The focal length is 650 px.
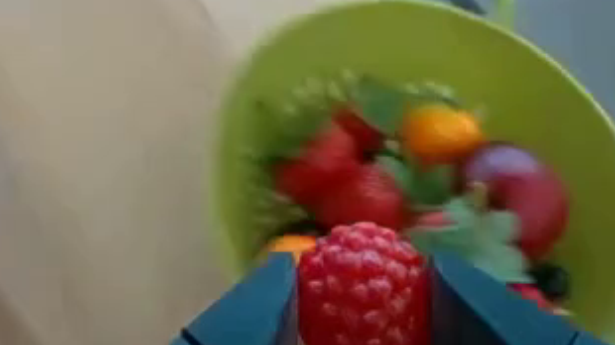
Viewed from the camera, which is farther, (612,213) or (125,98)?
(125,98)

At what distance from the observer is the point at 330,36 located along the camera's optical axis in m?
0.234

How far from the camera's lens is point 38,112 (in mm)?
259

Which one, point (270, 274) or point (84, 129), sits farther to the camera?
point (84, 129)

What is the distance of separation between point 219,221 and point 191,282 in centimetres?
7.0

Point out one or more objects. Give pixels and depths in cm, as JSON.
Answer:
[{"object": "basket", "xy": [584, 161], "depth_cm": 23.9}, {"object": "red raspberry", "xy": [366, 306], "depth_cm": 9.7}]

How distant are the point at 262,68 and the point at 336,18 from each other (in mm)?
35

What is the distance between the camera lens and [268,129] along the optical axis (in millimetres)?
231

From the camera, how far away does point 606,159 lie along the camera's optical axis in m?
0.233

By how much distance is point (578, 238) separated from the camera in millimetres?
237

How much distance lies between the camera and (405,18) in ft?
0.792

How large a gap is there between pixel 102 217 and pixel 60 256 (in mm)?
21

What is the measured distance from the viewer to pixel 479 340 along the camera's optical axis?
83 mm

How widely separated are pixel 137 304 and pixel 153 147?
65 millimetres

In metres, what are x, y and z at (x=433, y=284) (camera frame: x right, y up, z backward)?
(0.020, -0.018, -0.103)

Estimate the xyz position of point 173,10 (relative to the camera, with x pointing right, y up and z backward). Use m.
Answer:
(-0.062, 0.075, -0.299)

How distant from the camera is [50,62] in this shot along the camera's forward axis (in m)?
0.271

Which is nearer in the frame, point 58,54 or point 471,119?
point 471,119
